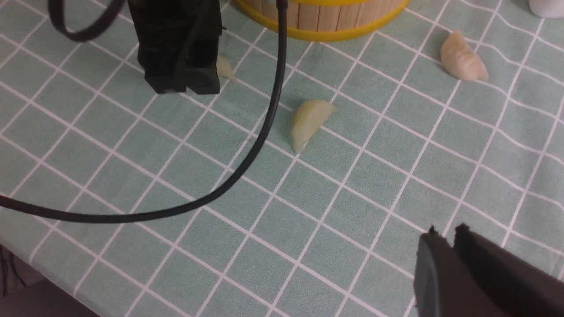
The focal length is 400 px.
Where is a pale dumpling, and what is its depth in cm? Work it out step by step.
Position in the image: (462, 61)
Edges: (445, 40), (475, 80)
Size in pixels = √((475 − 445)² + (80 − 40)²) = 50 px
Actual size ≈ 4.8 cm
Distance from the camera = focal length × actual size ÷ size in pixels = 400 × 4.8 ÷ 50 = 38.4 cm
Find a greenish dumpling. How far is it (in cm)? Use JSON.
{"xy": [308, 123], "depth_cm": 35.7}
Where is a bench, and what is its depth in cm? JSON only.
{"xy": [378, 176], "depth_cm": 36.2}
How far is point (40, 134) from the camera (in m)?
0.371
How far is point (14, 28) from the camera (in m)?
0.408
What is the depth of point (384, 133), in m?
0.376
